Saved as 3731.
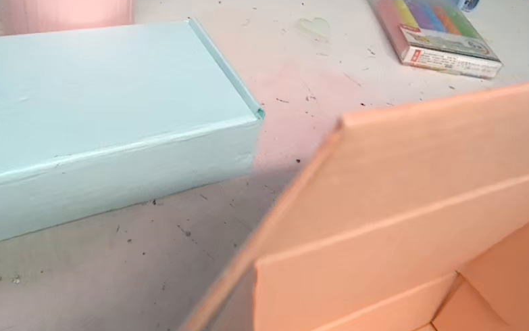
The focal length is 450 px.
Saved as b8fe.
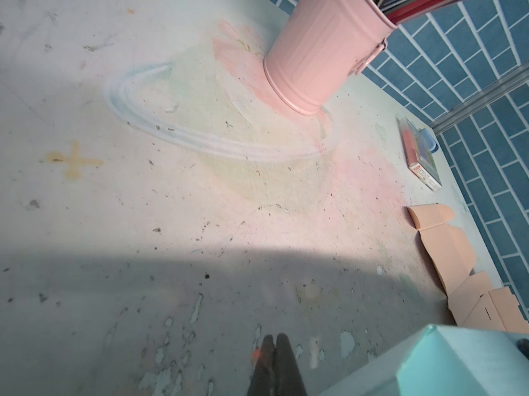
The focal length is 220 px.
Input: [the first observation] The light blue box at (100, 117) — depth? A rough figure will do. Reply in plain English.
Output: 0.24 metres from the camera.
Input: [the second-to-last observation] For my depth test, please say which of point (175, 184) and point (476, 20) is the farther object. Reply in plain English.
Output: Point (476, 20) is farther.
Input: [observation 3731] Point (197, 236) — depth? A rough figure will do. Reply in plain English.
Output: I'd estimate 0.25 metres.
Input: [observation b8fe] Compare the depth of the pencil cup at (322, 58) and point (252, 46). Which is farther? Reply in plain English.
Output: I'd go with point (252, 46).
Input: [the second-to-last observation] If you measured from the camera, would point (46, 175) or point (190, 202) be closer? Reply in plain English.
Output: That would be point (46, 175).
